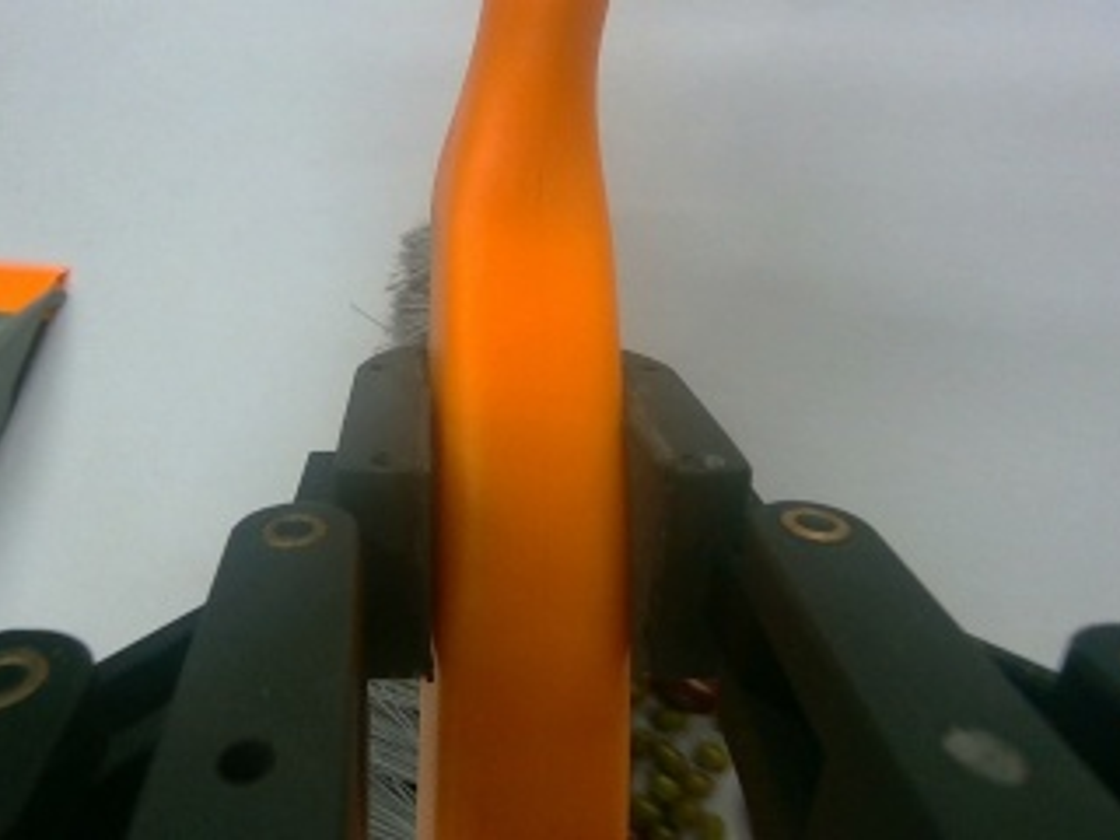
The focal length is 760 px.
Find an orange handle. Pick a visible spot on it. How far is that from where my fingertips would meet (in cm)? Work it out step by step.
Where the fingertips would meet: pixel (514, 464), depth ≈ 11.2 cm
Orange handle: pixel (530, 726), depth ≈ 7.8 cm
Ahead = object depth − fingertip depth = 7.8 − 11.2 = -3.4 cm
Right of the fingertips ≈ -0.1 cm
Down from the fingertips ≈ 2.5 cm
Distance = √(ahead² + right² + down²) = √((-3.4)² + (-0.1)² + 2.5²) = 4.2 cm
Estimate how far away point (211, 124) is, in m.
0.202
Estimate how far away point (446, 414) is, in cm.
8.3
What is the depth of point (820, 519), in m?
0.073
